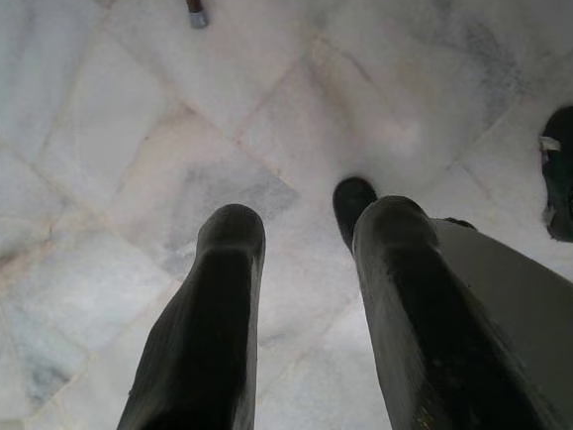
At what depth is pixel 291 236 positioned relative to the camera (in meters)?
0.623

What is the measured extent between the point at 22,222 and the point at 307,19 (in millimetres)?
555

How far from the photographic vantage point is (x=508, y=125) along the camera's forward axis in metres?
0.572

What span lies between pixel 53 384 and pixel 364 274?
80.2 cm

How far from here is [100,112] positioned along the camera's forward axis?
607mm

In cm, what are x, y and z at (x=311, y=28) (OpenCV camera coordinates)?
(3.5, -26.6, 56.8)

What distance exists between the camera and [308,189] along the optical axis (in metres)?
0.606

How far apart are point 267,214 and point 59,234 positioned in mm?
346

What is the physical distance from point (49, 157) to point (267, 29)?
0.393 m

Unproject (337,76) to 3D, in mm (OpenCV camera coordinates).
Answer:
(73, -198, 575)

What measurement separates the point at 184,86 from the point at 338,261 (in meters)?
0.350

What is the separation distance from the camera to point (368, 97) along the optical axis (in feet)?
1.888

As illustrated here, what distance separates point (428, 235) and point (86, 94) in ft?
2.121

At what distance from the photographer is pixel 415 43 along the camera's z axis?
1.834 ft

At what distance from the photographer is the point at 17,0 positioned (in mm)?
594

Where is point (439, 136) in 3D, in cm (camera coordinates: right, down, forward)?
(22.0, -11.3, 57.9)

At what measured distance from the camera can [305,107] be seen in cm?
58.3

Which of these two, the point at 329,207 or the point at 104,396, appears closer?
the point at 329,207

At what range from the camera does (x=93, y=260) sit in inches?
25.92

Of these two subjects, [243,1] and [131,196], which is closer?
[243,1]
